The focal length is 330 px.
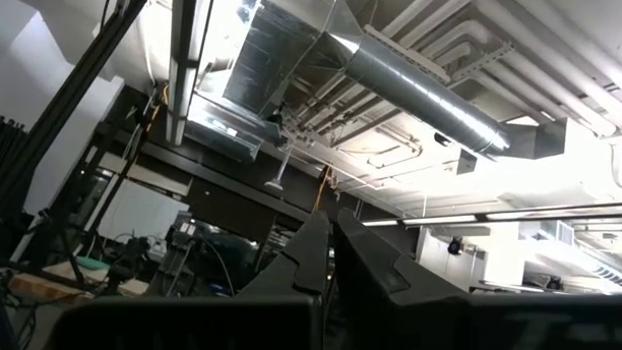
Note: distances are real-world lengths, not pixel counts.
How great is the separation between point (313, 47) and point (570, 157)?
1891 millimetres

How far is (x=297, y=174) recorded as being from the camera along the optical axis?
4.768 metres

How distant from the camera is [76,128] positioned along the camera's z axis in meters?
3.460

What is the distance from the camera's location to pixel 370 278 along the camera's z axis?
2.64 inches

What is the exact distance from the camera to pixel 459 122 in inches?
87.96

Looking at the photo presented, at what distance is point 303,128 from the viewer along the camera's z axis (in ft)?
11.233

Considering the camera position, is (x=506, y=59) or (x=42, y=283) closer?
(x=42, y=283)

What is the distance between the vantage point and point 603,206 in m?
2.616

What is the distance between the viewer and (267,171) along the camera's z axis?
15.159 ft

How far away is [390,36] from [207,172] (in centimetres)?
296.9

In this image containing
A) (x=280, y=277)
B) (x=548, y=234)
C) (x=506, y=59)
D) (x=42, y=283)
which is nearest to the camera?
(x=280, y=277)

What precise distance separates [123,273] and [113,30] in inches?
46.58

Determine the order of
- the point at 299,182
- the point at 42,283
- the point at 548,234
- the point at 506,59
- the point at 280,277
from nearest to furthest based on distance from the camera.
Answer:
the point at 280,277 → the point at 42,283 → the point at 506,59 → the point at 548,234 → the point at 299,182

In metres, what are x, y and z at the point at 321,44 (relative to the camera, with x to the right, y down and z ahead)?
(0.061, -0.759, 1.920)

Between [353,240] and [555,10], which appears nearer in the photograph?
[353,240]

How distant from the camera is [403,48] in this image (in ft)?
7.417

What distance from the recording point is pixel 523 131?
2.451m

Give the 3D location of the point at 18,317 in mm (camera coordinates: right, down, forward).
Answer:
(-1236, 604, 1369)

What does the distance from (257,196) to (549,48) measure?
3.477 meters

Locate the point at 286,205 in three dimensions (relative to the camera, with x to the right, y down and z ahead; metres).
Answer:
(-0.349, 0.415, 4.616)

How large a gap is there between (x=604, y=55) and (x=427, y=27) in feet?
3.203

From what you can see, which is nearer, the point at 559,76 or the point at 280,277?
the point at 280,277

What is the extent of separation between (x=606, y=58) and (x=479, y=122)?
0.717 metres
